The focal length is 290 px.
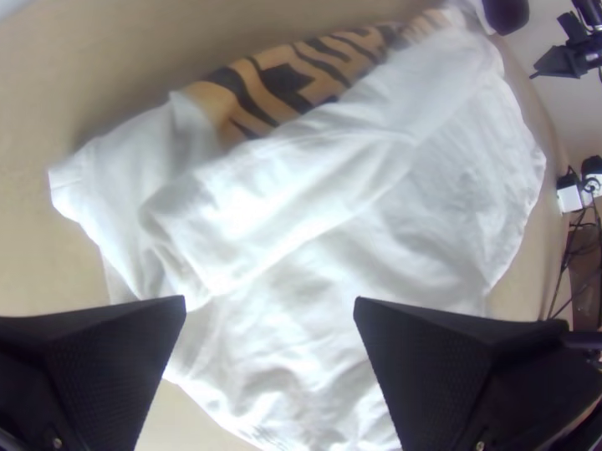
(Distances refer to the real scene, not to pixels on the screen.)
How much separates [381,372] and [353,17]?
340 millimetres

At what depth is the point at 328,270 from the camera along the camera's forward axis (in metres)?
0.189

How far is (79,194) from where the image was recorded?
0.122m

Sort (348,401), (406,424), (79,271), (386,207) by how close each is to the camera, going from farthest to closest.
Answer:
(386,207) > (348,401) > (79,271) > (406,424)

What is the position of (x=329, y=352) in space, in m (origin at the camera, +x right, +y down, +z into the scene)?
(0.020, 0.084, 0.179)

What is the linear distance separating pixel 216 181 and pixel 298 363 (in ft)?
0.405

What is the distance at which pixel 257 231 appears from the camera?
0.143m

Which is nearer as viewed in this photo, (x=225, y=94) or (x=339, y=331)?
(x=225, y=94)

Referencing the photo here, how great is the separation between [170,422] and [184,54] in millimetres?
269

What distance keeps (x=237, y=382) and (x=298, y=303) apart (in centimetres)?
6.3

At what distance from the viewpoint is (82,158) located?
0.125 metres

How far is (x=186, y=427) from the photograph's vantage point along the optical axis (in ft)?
0.474

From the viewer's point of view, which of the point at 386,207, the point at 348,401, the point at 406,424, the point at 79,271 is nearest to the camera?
the point at 406,424

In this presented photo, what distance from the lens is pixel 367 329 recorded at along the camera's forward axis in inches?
3.91

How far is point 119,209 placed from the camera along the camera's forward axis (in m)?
0.127

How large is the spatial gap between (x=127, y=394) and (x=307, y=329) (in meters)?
0.130

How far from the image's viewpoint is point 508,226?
0.287 metres

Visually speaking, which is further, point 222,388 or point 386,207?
point 386,207

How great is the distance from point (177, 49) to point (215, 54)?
3.1 centimetres

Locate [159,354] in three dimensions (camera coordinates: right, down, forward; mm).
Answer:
(-46, 43, 81)

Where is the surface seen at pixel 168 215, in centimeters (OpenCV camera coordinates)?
(-6.2, -0.5, 12.5)

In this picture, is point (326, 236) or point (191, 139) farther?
point (326, 236)

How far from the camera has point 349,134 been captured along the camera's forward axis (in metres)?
0.167
